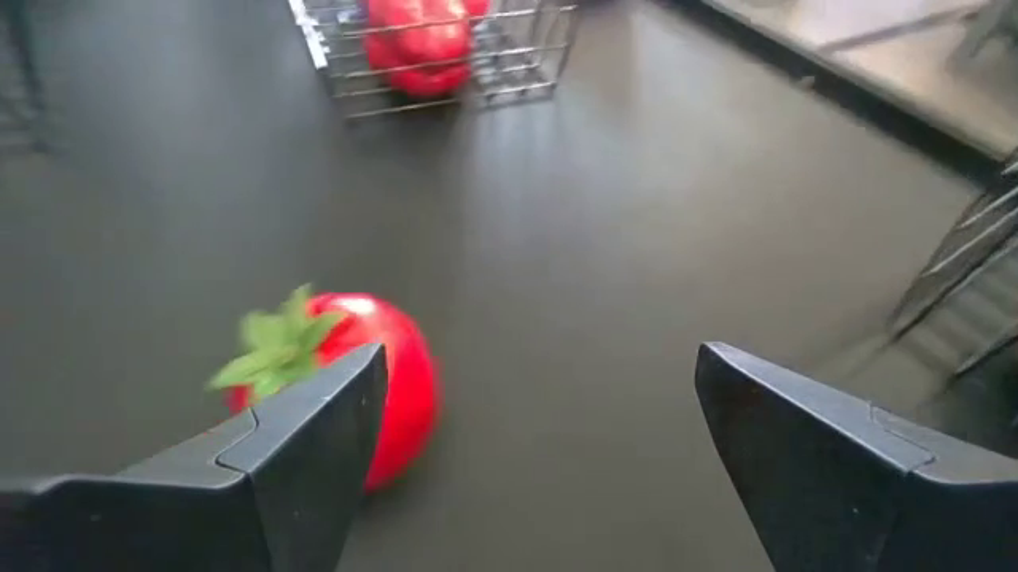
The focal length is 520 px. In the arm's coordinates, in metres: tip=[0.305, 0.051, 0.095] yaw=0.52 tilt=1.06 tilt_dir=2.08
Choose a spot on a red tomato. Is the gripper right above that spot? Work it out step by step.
Red tomato: at (376, 323)
Where the gripper would land: (529, 520)
Gap right in the image: about -0.054 m
Gap up in the image: about 0.043 m
Image right, in the arm's axes = (cos(yaw), sin(yaw)) = (cos(0.52), sin(0.52)) = (0.868, 0.497)
Image up, in the arm's axes = (-sin(yaw), cos(yaw)) = (-0.497, 0.868)
Move = gap right * image right + gap up * image up = -0.054 * (0.868, 0.497) + 0.043 * (-0.497, 0.868) = (-0.068, 0.010) m
Target = tip + move = (0.305, 0.051) + (-0.068, 0.010) = (0.237, 0.061) m
Distance to move = sqrt((-0.068)^2 + 0.010^2) = 0.069 m
Lined up (within 0.02 m)? 0.069 >= 0.02, so no
